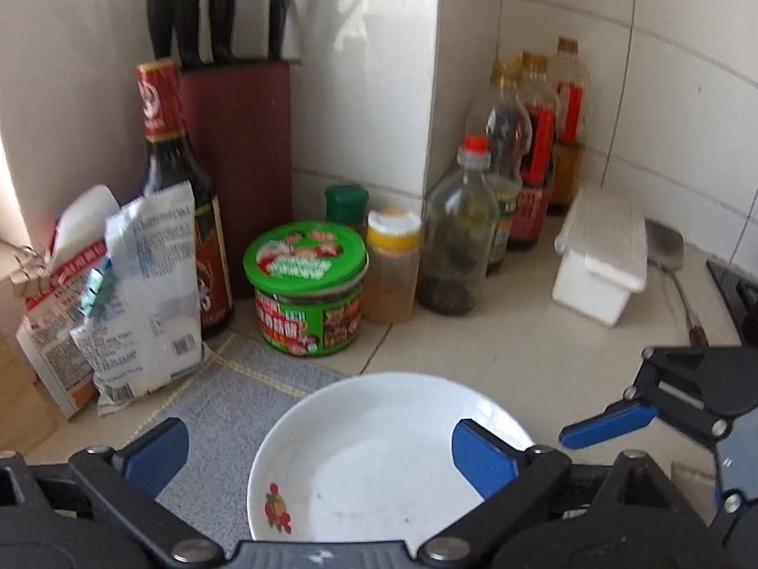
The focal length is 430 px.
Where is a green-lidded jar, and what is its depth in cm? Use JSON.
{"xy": [304, 270], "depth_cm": 34.4}
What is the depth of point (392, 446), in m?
0.286
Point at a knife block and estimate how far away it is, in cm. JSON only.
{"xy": [237, 108], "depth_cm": 33.4}
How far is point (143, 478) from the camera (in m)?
0.110
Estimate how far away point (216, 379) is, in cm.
35.7
